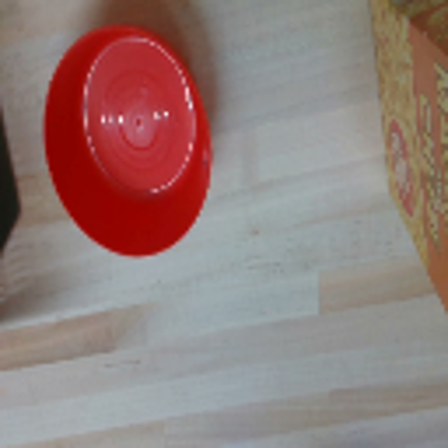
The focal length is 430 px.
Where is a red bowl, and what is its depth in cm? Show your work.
Location: (127, 145)
Endpoints: (47, 141), (208, 141)
Span in the image = 208 - 47 = 161 px
True span ≈ 12.7 cm
Distance = focal length * true span / span in the image = 430 * 12.7 / 161 = 33.9 cm
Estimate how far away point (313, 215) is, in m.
0.386
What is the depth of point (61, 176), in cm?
35.1
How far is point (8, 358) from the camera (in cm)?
44.9
